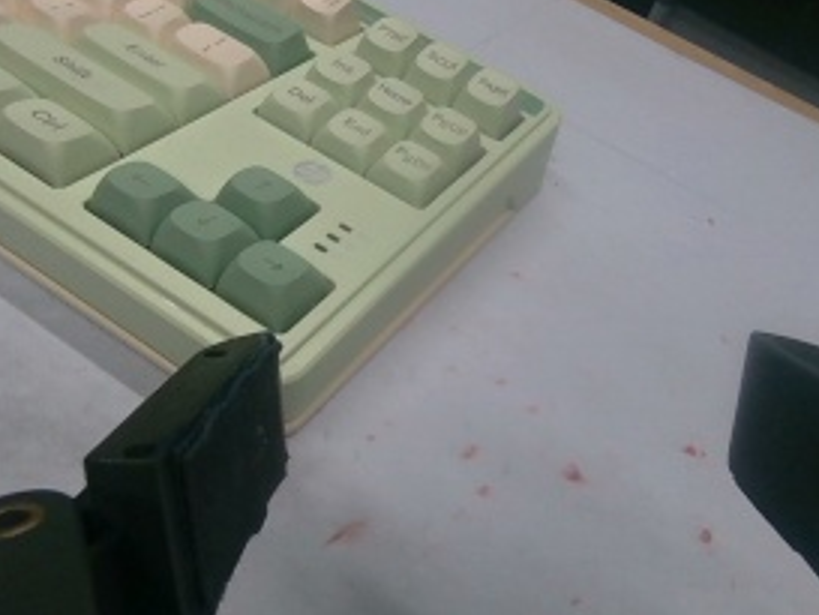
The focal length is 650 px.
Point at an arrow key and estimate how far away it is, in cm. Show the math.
Location: (211, 232)
Opposite edges: (173, 210), (226, 263)
Apparent span = √((226 − 173)² + (263 − 210)²) = 75 px
True span ≈ 1.7 cm
Depth = focal length × true span / apparent span = 650 × 1.7 / 75 = 14.7 cm
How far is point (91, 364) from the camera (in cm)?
14.8
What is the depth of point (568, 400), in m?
0.18
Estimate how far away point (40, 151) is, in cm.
15.0
